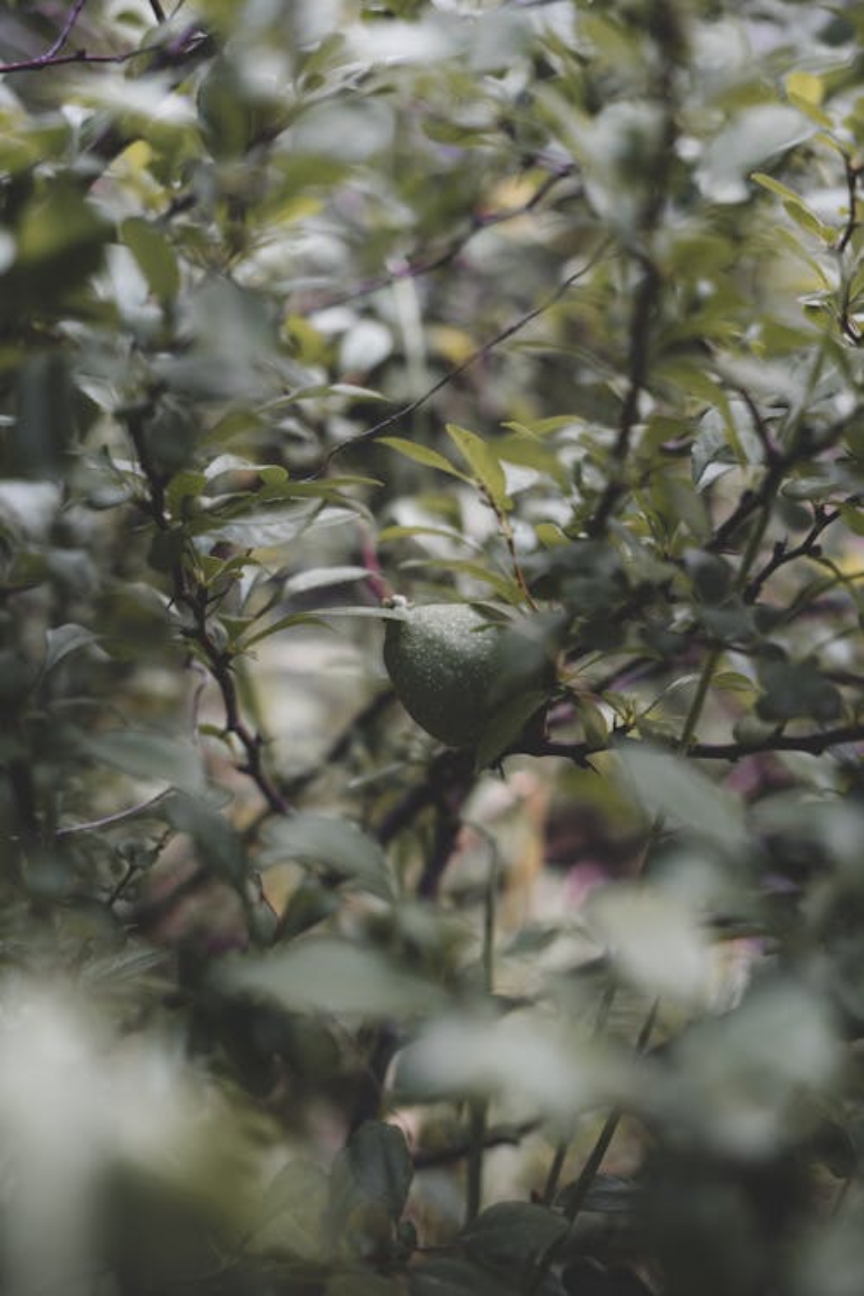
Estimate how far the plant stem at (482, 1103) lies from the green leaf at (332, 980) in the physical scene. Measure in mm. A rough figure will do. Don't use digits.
Two hundred thirteen millimetres

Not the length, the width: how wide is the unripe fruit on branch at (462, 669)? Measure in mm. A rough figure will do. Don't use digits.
Forty-three millimetres

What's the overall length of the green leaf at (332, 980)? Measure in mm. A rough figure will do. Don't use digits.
Forty millimetres

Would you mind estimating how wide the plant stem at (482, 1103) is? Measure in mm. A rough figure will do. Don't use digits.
Four millimetres

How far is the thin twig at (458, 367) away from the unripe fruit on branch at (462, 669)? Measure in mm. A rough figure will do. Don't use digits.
Seventy-five millimetres

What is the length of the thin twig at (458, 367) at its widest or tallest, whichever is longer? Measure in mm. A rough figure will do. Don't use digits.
Ninety-seven millimetres

